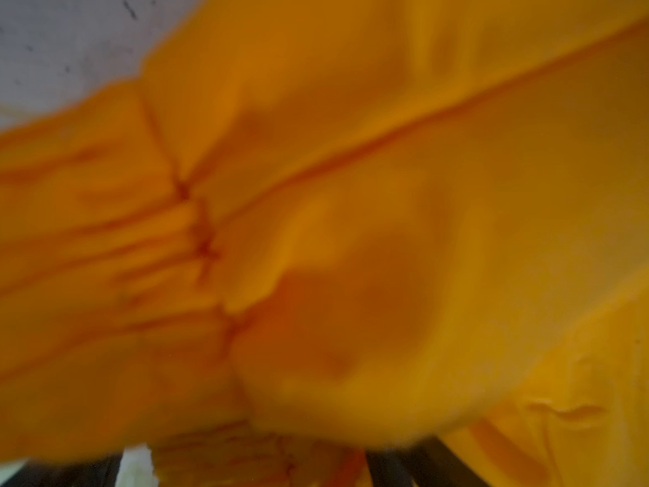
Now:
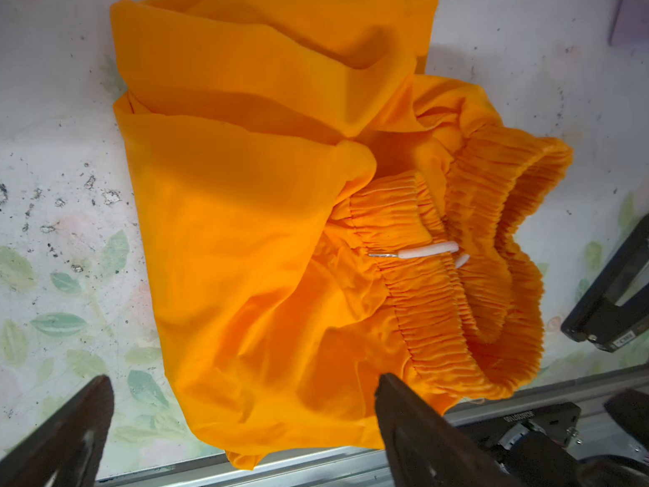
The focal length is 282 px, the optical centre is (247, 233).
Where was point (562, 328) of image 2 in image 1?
out of view
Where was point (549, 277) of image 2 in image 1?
out of view
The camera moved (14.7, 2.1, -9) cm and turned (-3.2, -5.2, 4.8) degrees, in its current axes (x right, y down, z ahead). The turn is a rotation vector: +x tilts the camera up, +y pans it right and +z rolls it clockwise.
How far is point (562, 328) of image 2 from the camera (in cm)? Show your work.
In image 1: out of view, so can't triangulate
Depth ≈ 32.9 cm
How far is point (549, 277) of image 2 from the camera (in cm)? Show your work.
In image 1: out of view, so can't triangulate
Depth ≈ 30.6 cm
